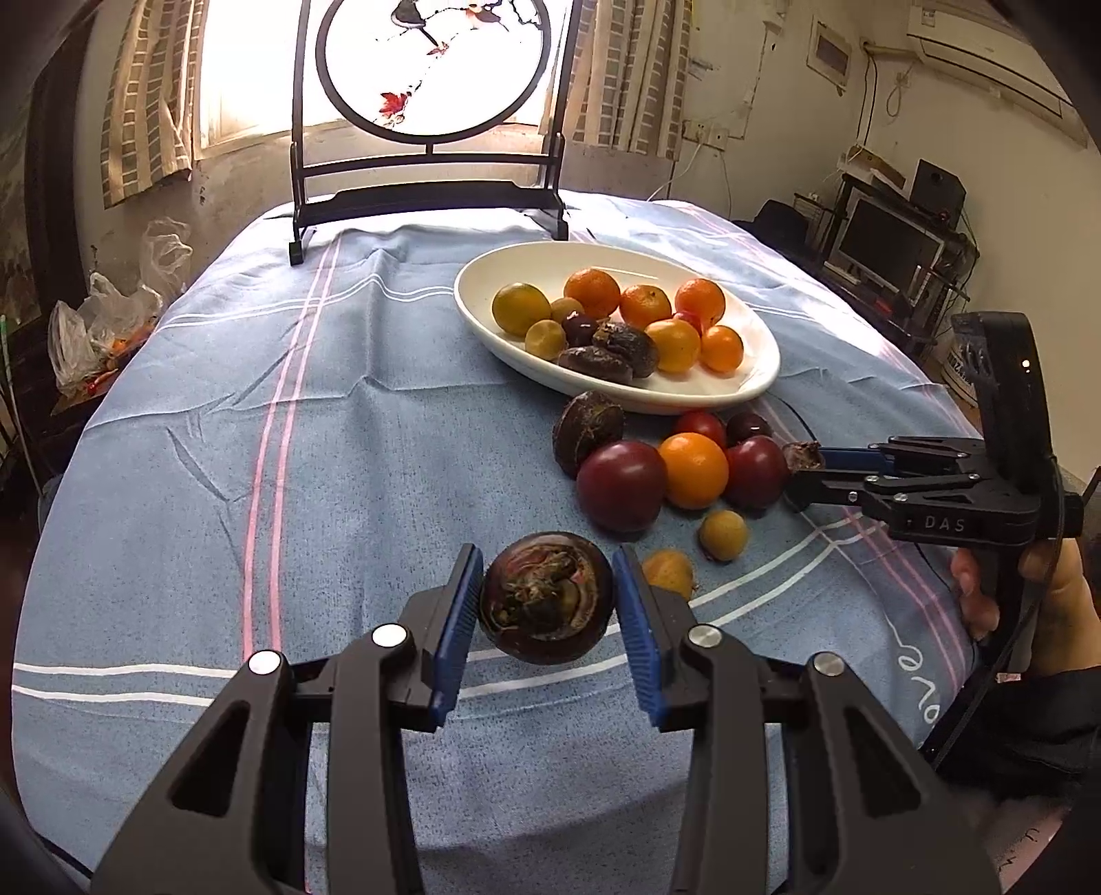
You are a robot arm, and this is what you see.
### Pulled directly away from the camera, would the monitor lead the way ahead of the dark fruit @ (544, 604)?
yes

### If a grasp were aimed at the exact centre of this view, on which side of the monitor would the gripper close, right or left?
left

### If the photo were rotated 180 degrees, would the dark fruit @ (544, 604) be to the right or left of the monitor?
right

### Compared with the dark fruit @ (544, 604), does the monitor have more room between it and the photo's top edge?
no

